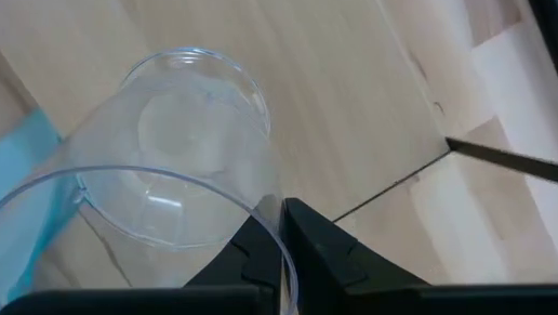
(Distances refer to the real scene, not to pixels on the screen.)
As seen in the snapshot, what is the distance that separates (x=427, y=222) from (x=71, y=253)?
0.272 m

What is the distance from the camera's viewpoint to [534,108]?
27.4cm

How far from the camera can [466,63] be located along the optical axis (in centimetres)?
26.1

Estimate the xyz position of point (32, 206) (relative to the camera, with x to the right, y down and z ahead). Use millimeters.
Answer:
(-170, 34, 231)

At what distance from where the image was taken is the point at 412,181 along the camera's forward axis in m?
0.274

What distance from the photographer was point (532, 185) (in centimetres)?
28.6

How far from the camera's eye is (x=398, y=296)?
4.2 centimetres

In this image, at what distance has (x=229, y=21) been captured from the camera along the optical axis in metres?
0.195

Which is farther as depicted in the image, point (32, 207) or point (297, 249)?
point (32, 207)

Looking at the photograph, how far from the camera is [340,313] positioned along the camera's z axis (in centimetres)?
6.1

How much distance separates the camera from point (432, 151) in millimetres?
223

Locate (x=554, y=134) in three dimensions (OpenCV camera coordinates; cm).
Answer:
(21.0, -1.7, 28.0)

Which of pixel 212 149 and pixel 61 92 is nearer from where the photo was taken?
pixel 212 149

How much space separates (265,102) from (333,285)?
153 mm

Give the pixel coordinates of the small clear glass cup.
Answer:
[172, 184]

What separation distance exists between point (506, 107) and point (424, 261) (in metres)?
0.132

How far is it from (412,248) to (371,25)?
175 mm

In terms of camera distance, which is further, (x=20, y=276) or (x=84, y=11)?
(x=20, y=276)
